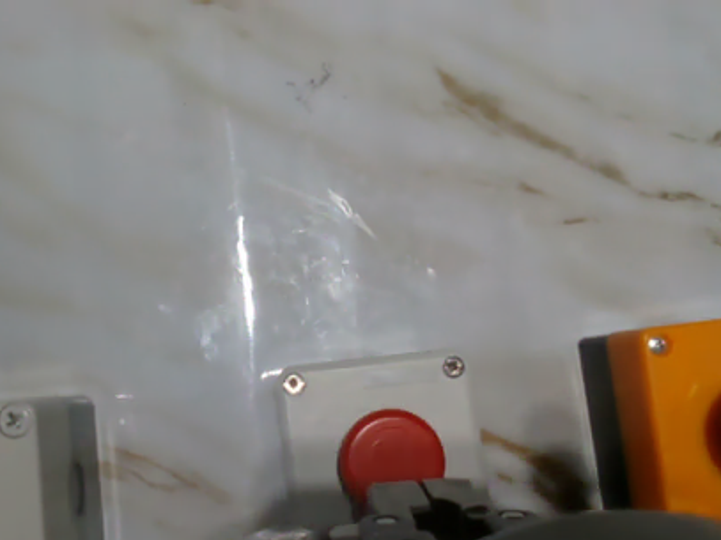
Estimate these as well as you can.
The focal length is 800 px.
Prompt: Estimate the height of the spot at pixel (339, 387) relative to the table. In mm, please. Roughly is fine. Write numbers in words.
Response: Sixty-eight millimetres

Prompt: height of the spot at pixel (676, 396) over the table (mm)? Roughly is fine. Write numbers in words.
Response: Sixty-four millimetres

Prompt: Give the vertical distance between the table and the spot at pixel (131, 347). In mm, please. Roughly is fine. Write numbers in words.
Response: Zero millimetres

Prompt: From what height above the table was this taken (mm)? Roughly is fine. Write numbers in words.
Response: Three hundred fifty-seven millimetres

